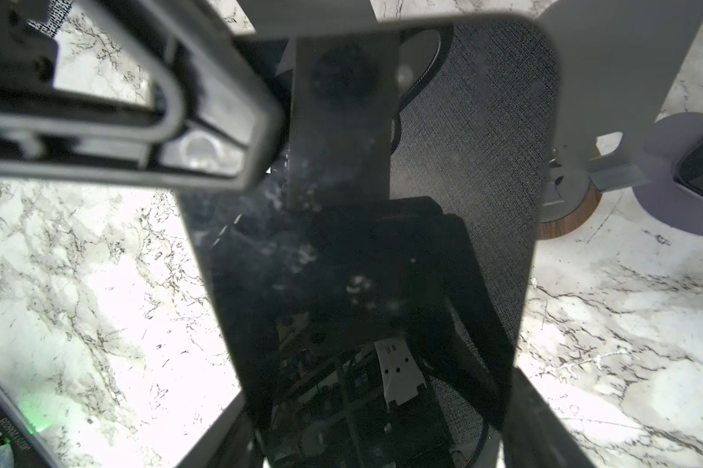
Q1. Looking at this photo, what's the depth of the round grey stand at (678, 131)?
A: 4 inches
B: 6 inches
C: 9 inches
A1. C: 9 inches

Q2. How much do the fingers need to go left or right to get in line with the round grey stand at (678, 131)?
A: 9 inches left
B: 9 inches right
A2. B: 9 inches right

